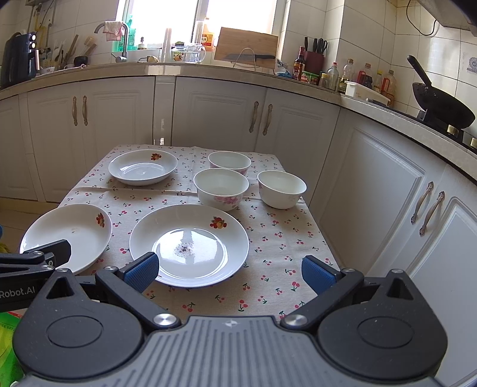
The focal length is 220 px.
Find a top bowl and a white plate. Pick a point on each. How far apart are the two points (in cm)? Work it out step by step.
Top bowl: pixel (143, 167), depth ≈ 55.7 cm
White plate: pixel (201, 245), depth ≈ 35.7 cm
Difference across the image ≈ 24.9 cm
Depth difference = 55.7 − 35.7 = 20.0 cm
Total distance = √(difference across the image² + depth difference²) = √(24.9² + 20.0²) = 31.9 cm
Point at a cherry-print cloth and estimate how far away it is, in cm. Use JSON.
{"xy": [269, 285], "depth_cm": 30.7}
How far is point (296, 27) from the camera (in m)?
1.05
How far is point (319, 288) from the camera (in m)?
0.11
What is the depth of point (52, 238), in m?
0.31
